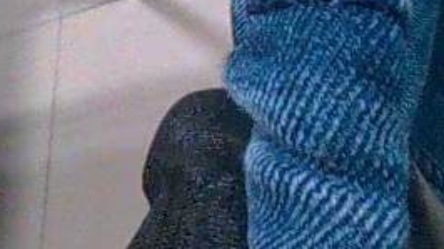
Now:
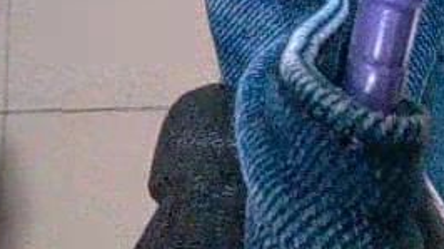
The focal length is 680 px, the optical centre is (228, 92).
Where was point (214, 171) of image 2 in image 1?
on the gripper
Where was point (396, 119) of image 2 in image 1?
on the gripper
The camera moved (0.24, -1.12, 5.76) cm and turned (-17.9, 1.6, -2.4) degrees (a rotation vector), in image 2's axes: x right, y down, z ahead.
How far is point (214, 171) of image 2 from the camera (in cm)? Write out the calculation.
Match in image 1: it moves with the camera, so can't triangulate
Depth: about 7.0 cm
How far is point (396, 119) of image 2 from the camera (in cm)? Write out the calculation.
Match in image 1: it moves with the camera, so can't triangulate
Depth: about 5.4 cm
